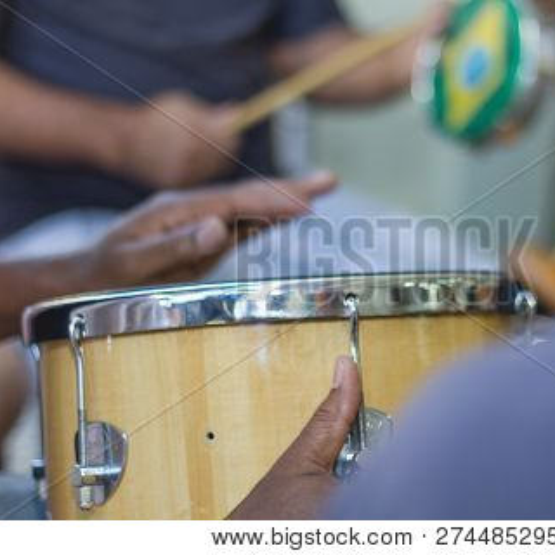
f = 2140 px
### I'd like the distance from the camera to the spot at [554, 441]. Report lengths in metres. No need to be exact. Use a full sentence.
In camera coordinates, the spot at [554, 441] has a depth of 0.8 meters.

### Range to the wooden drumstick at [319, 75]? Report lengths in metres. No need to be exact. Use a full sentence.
Seen from the camera, the wooden drumstick at [319, 75] lies at a depth of 2.1 meters.

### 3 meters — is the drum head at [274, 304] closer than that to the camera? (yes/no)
Yes.

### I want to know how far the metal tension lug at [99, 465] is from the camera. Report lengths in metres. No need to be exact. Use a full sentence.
The metal tension lug at [99, 465] has a depth from the camera of 1.2 meters.

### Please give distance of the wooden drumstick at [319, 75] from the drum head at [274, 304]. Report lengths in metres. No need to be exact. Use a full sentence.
distance from the wooden drumstick at [319, 75] to the drum head at [274, 304] is roughly 0.9 meters

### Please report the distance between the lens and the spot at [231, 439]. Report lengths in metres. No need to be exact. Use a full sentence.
In this image, the depth of the spot at [231, 439] is roughly 1.2 meters.

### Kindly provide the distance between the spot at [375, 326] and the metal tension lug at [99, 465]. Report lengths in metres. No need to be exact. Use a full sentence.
Going straight from the spot at [375, 326] to the metal tension lug at [99, 465] covers 0.2 meters.

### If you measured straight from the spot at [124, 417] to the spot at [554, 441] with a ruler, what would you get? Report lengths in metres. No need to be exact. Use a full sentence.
From the spot at [124, 417] to the spot at [554, 441] it is 0.5 meters.

